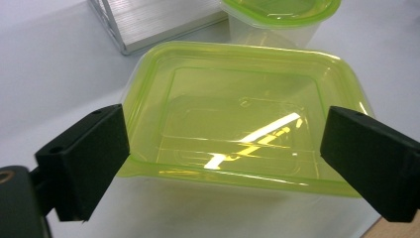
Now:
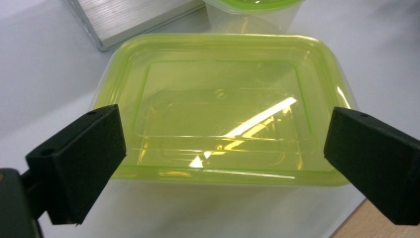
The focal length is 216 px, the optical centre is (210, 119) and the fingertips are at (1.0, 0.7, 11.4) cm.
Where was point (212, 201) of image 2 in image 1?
[225, 205]
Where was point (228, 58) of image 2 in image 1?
[250, 68]
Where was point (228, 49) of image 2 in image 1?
[251, 59]
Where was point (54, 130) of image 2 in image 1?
[63, 128]
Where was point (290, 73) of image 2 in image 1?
[310, 87]
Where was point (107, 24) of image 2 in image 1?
[131, 30]
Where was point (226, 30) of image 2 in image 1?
[244, 43]
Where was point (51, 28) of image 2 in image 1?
[76, 31]
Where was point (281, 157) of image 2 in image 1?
[296, 165]
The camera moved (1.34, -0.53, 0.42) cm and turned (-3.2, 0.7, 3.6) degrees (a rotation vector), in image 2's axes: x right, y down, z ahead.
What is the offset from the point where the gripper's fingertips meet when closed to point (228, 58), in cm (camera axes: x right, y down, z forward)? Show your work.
Match in image 1: (250, 68)
Lens distortion: small
Without the rotation = (250, 68) rotated by (3.2, -0.7, -3.6) degrees = (244, 53)
Parallax in x = 244 - 228 = 16 px
Pixels from centre = 244 - 210 = 34 px
Depth = (focal length * move right - pixels from centre * move ahead) / parallax = (216 * 1.34 - 34 * 0.42) / 16 = (289.44 - 14.28) / 16 = 275.16 / 16 = 17.2 cm
Right of the camera = (x - centre x) * depth / focal length = (228 - 210) * 17.2 / 216 = 1.4 cm
Down from the camera = (y - centre y) * depth / focal length = (58 - 119) * 17.2 / 216 = -4.9 cm
Offset = (right, down, depth) - fingertips = (1.4, -4.9, 17.2) - (1.0, 0.7, 11.4) = (0.4, -5.6, 5.8) cm
Would closing now pinch that exact spot? no
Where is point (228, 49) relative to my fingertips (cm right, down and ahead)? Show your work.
Match in image 1: (251, 59)
Lens distortion: small
Without the rotation = (251, 59) rotated by (3.2, -0.7, -3.6) degrees = (245, 44)
Parallax in x = 245 - 228 = 17 px
Pixels from centre = 245 - 210 = 35 px
Depth = (focal length * move right - pixels from centre * move ahead) / parallax = (216 * 1.34 - 35 * 0.42) / 17 = (289.44 - 14.7) / 17 = 274.74 / 17 = 16.2 cm
Right of the camera = (x - centre x) * depth / focal length = (228 - 210) * 16.2 / 216 = 1.3 cm
Down from the camera = (y - centre y) * depth / focal length = (49 - 119) * 16.2 / 216 = -5.2 cm
Offset = (right, down, depth) - fingertips = (1.3, -5.2, 16.2) - (1.0, 0.7, 11.4) = (0.3, -5.9, 4.8) cm
Would closing now pinch that exact spot? no
